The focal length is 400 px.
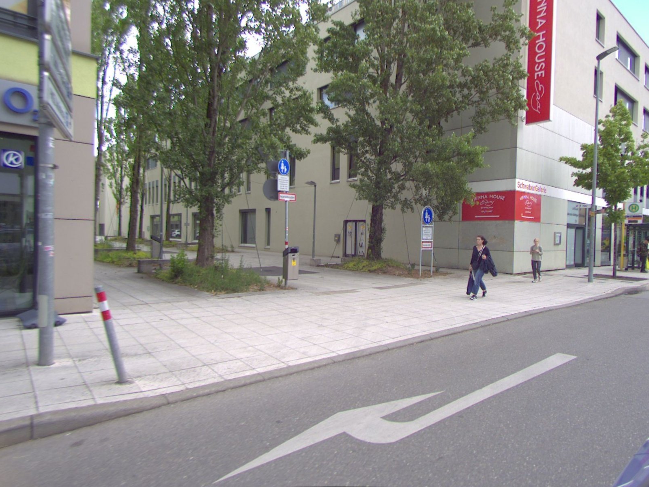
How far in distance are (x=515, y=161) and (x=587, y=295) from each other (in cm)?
774

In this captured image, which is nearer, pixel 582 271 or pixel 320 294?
pixel 320 294

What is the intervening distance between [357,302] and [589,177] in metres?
13.6

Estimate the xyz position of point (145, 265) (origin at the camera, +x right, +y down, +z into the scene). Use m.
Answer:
(-6.17, 0.74, 14.14)

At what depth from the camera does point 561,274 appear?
16.2 m

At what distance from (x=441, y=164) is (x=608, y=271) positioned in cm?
1040

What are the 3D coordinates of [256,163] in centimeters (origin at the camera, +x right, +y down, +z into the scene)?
(-212, -239, 1262)

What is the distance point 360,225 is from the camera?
2359cm

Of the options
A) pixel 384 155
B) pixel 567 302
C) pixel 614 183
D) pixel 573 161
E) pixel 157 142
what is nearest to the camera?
pixel 567 302

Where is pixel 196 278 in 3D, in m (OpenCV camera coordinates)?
(-3.43, 0.90, 10.98)

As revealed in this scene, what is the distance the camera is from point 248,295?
9.42m

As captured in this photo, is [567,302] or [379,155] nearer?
[567,302]

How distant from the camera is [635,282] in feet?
45.9

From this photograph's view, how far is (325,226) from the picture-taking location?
25.8 meters

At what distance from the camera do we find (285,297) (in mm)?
9408

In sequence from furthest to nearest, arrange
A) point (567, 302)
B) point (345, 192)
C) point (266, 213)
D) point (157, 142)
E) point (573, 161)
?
point (266, 213) > point (345, 192) > point (573, 161) > point (157, 142) > point (567, 302)

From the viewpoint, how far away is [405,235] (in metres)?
20.7

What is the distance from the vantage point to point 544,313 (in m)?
8.49

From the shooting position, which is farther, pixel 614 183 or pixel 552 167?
pixel 552 167

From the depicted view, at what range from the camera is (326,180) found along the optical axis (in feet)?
84.5

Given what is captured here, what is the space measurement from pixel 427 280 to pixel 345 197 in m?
11.6

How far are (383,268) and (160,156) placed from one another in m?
9.08

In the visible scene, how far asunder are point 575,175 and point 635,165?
4.00m
